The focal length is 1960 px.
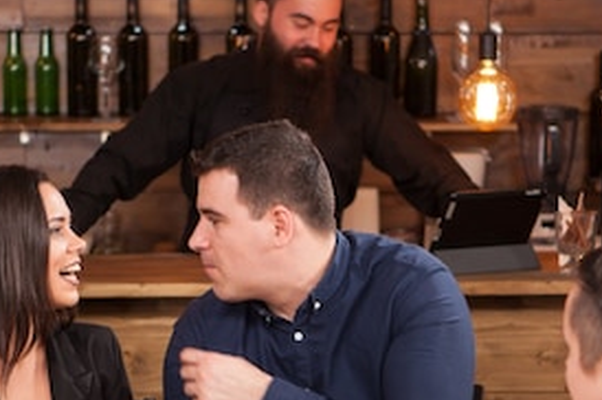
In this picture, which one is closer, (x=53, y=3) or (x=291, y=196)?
(x=291, y=196)

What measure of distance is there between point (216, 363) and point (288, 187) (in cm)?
37

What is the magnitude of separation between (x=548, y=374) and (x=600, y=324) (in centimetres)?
264

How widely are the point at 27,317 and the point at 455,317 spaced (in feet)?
2.50

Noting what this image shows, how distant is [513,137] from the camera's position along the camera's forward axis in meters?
6.44

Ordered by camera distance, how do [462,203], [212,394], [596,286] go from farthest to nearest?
1. [462,203]
2. [212,394]
3. [596,286]

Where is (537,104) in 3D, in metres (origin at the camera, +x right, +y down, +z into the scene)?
(0.77, -0.31, 6.40)

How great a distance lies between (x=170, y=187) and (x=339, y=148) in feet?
3.13

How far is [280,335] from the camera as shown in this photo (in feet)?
11.4

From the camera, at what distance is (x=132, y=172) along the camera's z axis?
5.46 m

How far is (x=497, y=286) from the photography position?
15.6ft

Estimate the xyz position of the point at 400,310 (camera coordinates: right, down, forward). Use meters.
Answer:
(0.17, 0.19, 3.42)

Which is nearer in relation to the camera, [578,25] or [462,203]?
[462,203]

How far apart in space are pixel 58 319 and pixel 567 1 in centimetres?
319

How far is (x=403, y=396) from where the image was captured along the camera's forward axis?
11.0 ft

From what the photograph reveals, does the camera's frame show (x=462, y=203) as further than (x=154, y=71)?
No

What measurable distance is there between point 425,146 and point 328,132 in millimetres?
288

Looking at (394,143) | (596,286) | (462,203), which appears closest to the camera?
(596,286)

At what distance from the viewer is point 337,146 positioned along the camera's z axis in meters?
5.60

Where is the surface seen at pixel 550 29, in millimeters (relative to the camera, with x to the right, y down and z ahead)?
(806, -550, 6398)

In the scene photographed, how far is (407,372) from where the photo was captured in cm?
335

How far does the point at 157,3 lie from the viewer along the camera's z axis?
6350mm

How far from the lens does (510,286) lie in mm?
4766
